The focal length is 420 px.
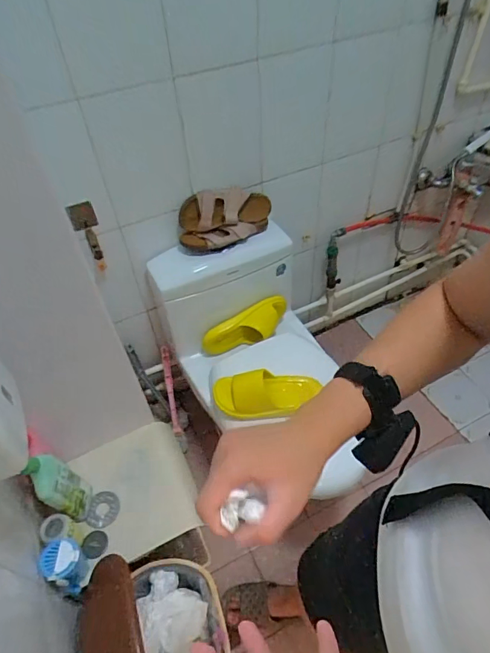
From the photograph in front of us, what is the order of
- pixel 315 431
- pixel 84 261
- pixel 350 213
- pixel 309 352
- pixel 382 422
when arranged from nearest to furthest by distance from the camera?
pixel 315 431, pixel 382 422, pixel 84 261, pixel 309 352, pixel 350 213

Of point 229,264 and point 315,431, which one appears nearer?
point 315,431

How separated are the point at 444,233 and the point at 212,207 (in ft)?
3.015

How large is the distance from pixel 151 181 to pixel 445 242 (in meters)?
1.142

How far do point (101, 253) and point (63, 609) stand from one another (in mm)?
769

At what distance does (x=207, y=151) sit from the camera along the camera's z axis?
0.965m

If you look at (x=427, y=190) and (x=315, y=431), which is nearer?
(x=315, y=431)

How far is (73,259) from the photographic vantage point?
1.002 meters

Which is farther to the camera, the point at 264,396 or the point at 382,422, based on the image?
the point at 264,396

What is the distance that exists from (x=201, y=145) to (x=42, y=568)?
924 mm

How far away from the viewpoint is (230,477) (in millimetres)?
338

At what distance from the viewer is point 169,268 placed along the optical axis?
1047 millimetres

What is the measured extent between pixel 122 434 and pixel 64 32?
0.844m

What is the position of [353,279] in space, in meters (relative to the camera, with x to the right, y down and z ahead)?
(0.401, -0.173, 1.562)

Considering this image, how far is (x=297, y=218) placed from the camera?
126.8 centimetres

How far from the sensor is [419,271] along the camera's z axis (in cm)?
172.1

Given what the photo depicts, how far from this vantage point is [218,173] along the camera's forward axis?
1.058 m

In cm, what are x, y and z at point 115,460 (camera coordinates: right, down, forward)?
(-31.6, 32.6, 103.2)

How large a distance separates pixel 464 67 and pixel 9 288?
1369mm

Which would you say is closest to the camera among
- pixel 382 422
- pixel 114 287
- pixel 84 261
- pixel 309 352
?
pixel 382 422

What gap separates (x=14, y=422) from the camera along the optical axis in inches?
22.98

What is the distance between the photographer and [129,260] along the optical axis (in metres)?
1.088

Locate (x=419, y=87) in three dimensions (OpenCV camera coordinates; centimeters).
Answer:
(51.7, -70.9, 125.5)
